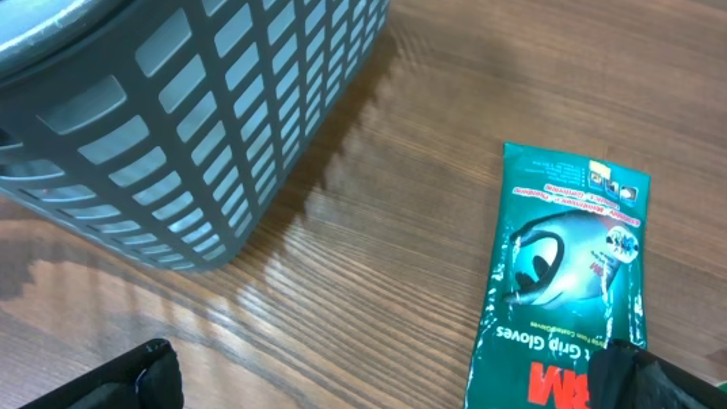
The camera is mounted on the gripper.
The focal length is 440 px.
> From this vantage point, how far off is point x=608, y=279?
Point x=608, y=279 sits about 35 cm away.
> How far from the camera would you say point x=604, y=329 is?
34 cm or so.
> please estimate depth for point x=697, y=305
The depth is 36 cm.
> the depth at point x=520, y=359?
It's roughly 32 cm from the lens.
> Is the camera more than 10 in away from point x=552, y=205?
yes
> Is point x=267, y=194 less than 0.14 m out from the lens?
no
